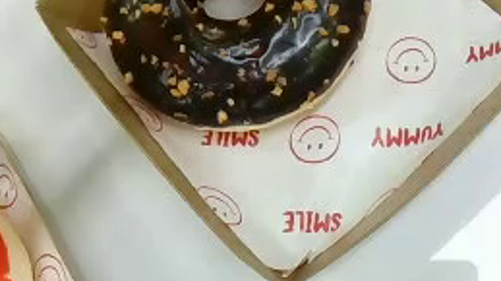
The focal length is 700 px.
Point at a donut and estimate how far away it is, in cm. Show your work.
Location: (204, 68)
Endpoints: (105, 0), (368, 0)
Size in the image = 368 − 105 = 263 px
Physical size ≈ 9.1 cm
Distance = focal length × physical size ÷ size in the image = 700 × 9.1 ÷ 263 = 24.2 cm
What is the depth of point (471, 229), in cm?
23.1
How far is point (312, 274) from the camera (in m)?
0.234
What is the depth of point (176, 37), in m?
0.231
